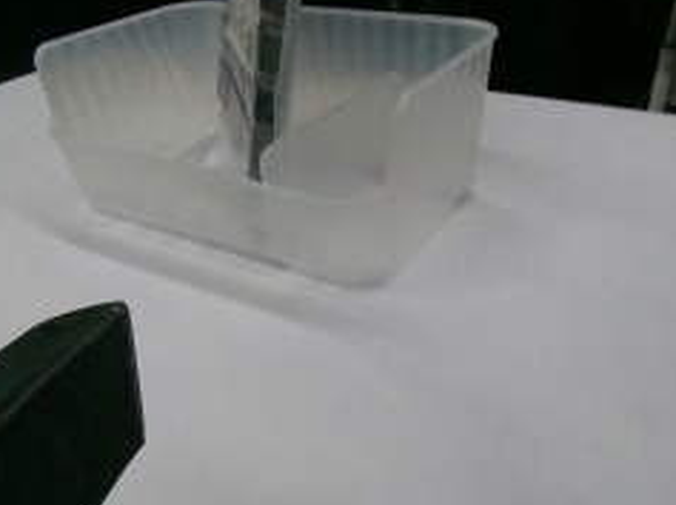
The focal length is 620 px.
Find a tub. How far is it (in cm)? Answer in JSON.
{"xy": [269, 198], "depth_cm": 28.1}
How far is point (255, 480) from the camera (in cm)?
21.2
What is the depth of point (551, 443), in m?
0.22
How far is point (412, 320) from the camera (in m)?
0.28
